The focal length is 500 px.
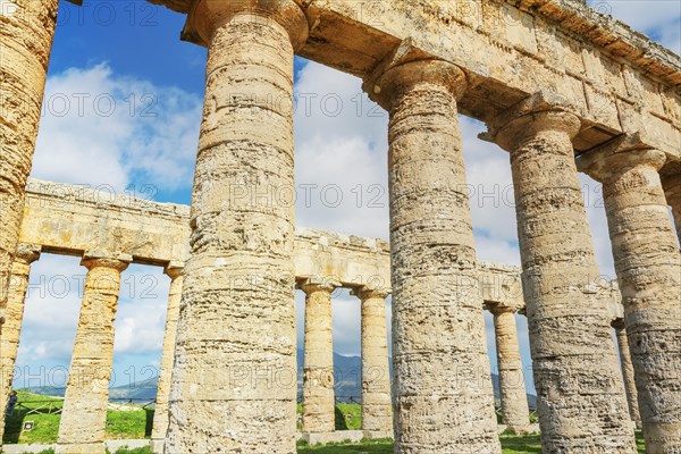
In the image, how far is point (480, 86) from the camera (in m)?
9.32

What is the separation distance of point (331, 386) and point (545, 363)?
1056cm

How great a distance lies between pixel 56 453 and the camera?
12.5m

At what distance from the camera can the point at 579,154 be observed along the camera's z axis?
11.8 metres

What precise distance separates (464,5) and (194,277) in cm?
715

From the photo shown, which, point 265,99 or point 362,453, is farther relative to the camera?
point 362,453

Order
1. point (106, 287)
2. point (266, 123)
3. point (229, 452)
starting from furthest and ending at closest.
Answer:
point (106, 287), point (266, 123), point (229, 452)

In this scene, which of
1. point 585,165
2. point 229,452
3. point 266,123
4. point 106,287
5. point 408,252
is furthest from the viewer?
point 106,287

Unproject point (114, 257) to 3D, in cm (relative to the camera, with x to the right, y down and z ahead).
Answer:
(-673, 89, 1492)

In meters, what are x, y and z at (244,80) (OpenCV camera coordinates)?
(-1.21, -1.85, 6.34)

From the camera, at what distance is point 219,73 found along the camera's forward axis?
21.5 ft

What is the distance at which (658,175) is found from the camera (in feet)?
39.3

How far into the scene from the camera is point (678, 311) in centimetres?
1009

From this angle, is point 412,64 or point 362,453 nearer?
point 412,64

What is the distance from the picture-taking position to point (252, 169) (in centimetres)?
589

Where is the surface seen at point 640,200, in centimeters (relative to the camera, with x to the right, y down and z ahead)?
(655, -58, 1096)

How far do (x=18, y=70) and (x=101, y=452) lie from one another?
1188 cm

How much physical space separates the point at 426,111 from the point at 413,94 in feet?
1.42

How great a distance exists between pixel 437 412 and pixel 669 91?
10950 millimetres

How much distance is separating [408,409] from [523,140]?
19.2ft

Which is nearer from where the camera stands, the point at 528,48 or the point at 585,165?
the point at 528,48

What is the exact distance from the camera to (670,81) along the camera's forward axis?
12.5m

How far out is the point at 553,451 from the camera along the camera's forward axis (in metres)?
7.95
